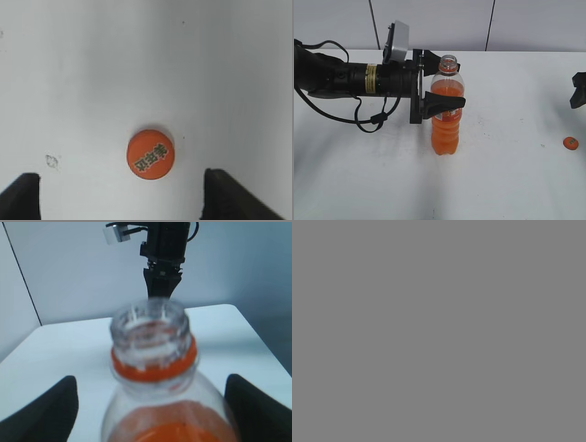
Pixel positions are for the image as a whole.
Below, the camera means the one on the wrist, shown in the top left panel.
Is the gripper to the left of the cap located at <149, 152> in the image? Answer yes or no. Yes
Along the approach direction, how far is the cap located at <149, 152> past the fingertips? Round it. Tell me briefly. The approach-axis offset between the TCP and the cap located at <149, 152> is 0.09 metres.
